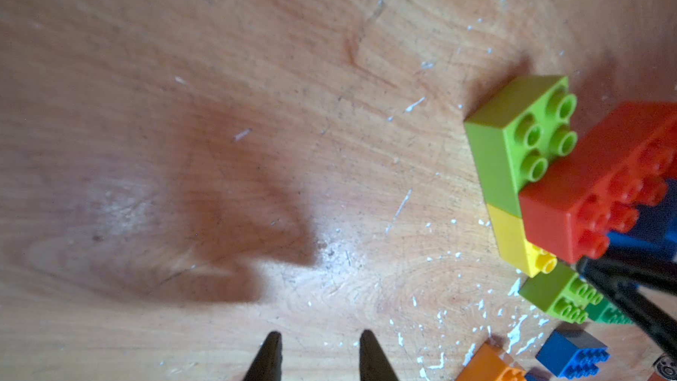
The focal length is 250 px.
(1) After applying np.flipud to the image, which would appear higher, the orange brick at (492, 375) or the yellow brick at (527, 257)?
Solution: the orange brick
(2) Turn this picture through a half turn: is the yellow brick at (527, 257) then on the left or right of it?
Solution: left
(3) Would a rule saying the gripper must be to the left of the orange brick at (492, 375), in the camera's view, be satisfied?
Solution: yes
